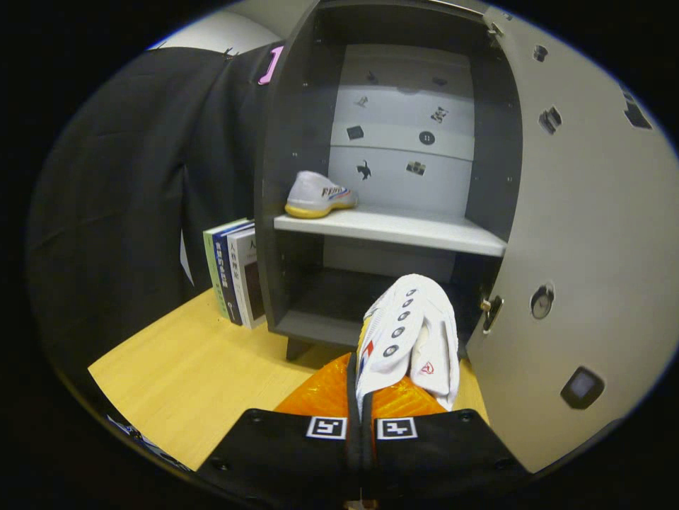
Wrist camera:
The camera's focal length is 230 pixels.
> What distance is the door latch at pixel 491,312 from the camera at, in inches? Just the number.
10.0
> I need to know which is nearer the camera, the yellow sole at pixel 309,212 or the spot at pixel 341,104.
yellow sole at pixel 309,212
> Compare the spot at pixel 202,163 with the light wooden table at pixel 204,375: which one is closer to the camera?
light wooden table at pixel 204,375
